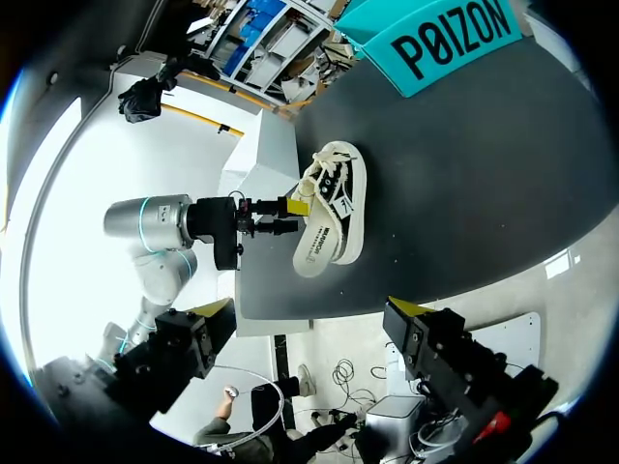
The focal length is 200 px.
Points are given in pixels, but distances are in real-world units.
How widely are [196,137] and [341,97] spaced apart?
167.5 centimetres

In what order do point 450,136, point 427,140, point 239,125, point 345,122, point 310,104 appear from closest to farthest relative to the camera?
point 450,136
point 427,140
point 345,122
point 310,104
point 239,125

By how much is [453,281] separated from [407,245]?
0.093m

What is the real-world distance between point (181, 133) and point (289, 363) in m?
2.323

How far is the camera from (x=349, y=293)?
355 mm

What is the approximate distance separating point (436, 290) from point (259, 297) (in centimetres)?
52.1

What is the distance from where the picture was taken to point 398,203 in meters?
0.315

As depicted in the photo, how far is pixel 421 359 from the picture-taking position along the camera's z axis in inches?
2.57

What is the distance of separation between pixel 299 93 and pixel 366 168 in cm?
233.1

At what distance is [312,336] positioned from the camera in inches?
54.29

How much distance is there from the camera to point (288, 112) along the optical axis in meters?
2.010

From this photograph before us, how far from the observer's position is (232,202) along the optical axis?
30.5 cm

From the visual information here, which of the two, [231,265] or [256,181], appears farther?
[256,181]

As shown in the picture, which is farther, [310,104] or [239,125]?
[239,125]

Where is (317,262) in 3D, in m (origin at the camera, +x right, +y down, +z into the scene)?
(0.009, 0.053, 0.342)

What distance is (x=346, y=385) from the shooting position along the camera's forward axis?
1.047 m

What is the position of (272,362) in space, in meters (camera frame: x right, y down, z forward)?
(-0.349, 1.153, 1.504)

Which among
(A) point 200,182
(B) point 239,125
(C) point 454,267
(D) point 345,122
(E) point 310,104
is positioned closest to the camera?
(C) point 454,267

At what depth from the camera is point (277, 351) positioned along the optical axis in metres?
1.537

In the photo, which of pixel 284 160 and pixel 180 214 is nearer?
pixel 180 214

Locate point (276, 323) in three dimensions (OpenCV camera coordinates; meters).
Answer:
(-0.236, 0.609, 1.234)

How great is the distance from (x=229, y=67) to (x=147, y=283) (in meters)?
2.415

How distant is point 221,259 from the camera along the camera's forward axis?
11.64 inches
